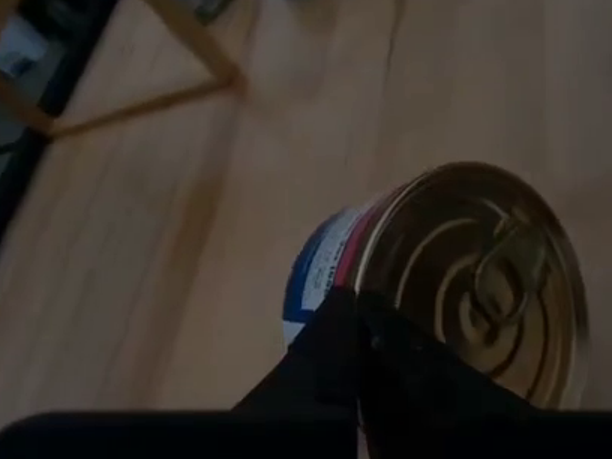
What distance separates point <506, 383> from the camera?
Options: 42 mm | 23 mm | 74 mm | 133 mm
133 mm

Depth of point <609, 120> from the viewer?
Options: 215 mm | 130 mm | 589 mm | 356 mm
215 mm

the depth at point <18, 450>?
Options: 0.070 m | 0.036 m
0.036 m

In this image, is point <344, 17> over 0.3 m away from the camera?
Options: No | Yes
Yes

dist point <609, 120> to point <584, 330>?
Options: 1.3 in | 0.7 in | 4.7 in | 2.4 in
4.7 in

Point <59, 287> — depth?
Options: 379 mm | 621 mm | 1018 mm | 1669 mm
379 mm

